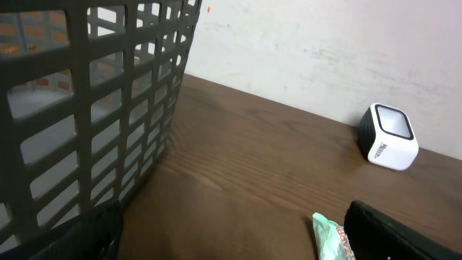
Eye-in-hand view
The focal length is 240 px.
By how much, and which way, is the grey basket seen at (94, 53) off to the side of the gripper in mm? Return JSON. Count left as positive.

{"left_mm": 60}

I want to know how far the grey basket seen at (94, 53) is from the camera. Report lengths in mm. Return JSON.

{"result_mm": 103}

